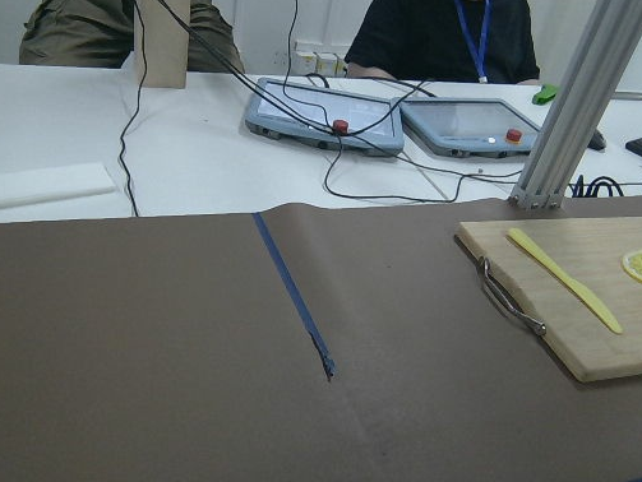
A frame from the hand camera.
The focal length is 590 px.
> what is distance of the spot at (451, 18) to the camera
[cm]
163.5 cm
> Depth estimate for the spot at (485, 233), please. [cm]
71.1 cm
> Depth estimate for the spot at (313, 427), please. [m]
0.460 m
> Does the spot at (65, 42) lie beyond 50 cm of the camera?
Yes
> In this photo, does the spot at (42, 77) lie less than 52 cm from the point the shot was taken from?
No
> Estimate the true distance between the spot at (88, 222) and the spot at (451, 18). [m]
1.322 m
